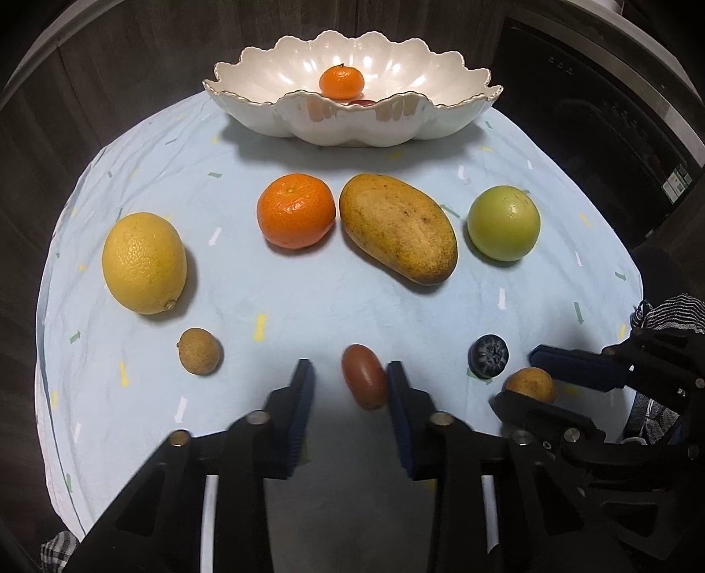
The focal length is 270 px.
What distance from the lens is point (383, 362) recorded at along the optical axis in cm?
12.8

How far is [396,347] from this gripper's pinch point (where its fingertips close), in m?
0.03

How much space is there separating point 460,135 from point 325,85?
145 mm

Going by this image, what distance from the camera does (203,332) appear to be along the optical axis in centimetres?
11.9

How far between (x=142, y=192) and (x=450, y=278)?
0.26 meters

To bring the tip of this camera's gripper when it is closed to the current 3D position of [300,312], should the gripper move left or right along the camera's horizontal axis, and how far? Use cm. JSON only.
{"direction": "left", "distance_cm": 2.5}

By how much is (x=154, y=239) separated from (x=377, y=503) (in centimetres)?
16.6

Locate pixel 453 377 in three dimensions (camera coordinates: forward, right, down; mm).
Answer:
(124, 52, 39)

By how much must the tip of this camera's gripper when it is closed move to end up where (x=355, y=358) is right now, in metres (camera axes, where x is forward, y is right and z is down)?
(-0.013, 0.003, -0.009)

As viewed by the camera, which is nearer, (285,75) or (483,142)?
(483,142)

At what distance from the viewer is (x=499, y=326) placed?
135 millimetres

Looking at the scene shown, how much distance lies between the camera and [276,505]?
95 millimetres

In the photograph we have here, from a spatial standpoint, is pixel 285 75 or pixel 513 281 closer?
pixel 513 281

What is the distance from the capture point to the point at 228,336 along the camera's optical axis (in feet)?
0.43

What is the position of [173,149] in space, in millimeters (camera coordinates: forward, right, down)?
(207, -184, -157)

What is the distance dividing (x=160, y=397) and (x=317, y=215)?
0.13m

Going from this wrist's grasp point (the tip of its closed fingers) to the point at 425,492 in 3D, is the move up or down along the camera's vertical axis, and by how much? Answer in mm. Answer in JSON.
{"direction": "down", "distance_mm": 54}

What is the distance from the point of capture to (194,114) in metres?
0.24

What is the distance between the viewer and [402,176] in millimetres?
186

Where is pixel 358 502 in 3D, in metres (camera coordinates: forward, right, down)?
(0.097, 0.004, 0.091)

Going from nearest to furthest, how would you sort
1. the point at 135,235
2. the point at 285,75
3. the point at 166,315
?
the point at 135,235, the point at 166,315, the point at 285,75

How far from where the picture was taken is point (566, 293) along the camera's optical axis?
0.14 metres

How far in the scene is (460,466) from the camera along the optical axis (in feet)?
0.18

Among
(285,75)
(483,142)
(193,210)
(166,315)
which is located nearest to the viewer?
(166,315)

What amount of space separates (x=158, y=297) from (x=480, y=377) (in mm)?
170

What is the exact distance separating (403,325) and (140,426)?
15.7 cm
